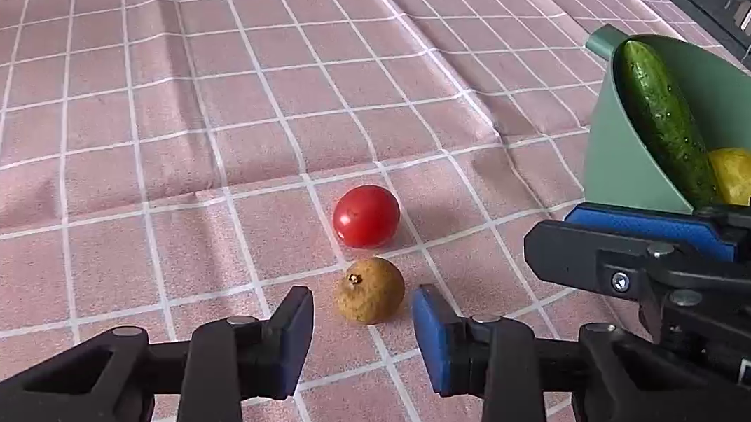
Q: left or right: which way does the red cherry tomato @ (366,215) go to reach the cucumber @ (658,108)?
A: Right
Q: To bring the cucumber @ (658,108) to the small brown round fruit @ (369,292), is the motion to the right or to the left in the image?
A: Left
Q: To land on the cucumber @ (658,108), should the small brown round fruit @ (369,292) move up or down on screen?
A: Up
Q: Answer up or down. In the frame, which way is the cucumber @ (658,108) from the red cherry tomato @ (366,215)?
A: Up
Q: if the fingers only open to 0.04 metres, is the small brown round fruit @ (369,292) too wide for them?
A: No
